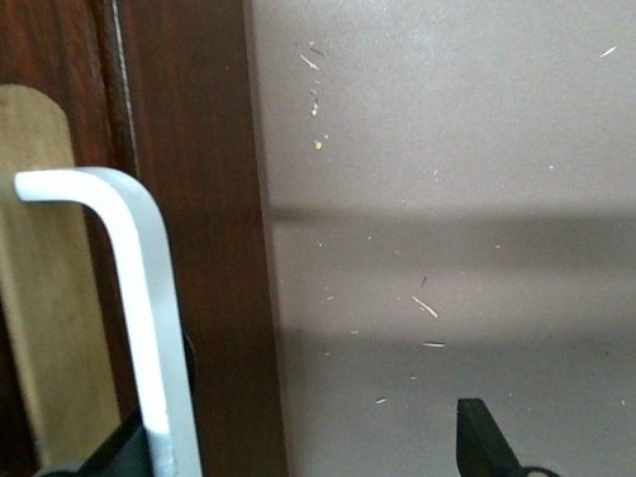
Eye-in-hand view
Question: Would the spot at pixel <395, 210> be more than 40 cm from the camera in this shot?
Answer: no

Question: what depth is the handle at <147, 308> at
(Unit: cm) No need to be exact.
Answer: Close to 12 cm.

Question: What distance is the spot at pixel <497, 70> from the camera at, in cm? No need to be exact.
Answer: About 23 cm.

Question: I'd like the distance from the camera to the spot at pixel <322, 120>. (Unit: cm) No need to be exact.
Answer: About 26 cm.

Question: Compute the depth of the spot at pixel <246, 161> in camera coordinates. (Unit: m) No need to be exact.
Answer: I'd estimate 0.25 m.

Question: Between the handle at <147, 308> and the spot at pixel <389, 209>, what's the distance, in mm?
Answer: Estimated: 161 mm.

